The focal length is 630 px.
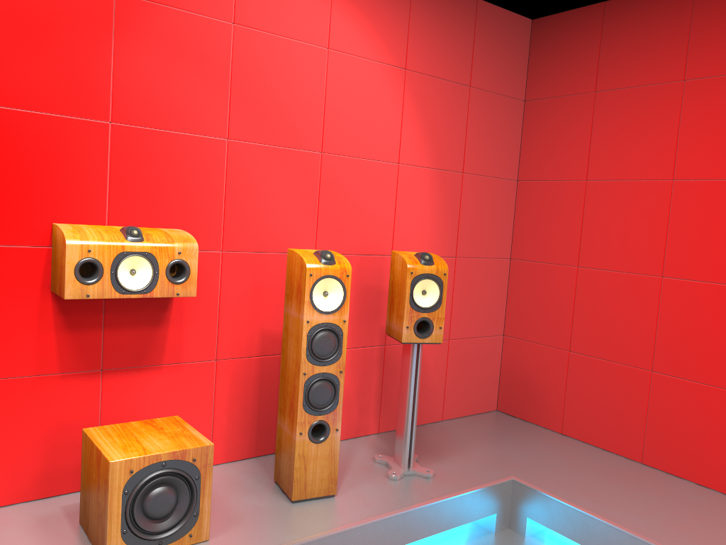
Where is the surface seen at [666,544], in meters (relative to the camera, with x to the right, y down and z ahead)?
(1.20, 1.07, 2.48)

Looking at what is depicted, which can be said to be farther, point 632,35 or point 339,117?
point 632,35

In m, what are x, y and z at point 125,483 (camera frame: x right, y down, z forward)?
(-0.78, 0.69, 2.06)

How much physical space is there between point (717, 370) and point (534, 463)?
0.99m

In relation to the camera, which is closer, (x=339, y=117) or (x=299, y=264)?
(x=299, y=264)

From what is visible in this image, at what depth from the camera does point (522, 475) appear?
10.1 feet

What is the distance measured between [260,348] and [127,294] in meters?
0.80

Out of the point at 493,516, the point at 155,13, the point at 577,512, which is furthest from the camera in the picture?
the point at 493,516

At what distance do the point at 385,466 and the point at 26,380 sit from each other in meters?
1.63

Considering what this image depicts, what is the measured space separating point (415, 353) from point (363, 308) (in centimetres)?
52

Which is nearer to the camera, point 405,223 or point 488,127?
point 405,223

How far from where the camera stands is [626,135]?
11.2ft

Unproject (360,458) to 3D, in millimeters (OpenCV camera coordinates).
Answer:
(-12, 930, 3142)

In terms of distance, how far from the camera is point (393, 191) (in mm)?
3402

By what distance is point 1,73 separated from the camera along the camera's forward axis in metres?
2.25

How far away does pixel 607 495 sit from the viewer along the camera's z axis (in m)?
2.91

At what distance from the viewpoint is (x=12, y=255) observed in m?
2.33

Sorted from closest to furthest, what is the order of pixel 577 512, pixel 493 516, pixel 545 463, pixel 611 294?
pixel 577 512 → pixel 493 516 → pixel 545 463 → pixel 611 294

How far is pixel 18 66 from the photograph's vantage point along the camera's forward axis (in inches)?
89.6

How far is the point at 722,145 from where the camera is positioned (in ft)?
9.94

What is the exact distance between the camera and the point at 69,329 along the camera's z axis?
2479 millimetres

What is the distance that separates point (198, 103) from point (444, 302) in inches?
55.1

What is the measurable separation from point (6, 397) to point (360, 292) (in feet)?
5.53
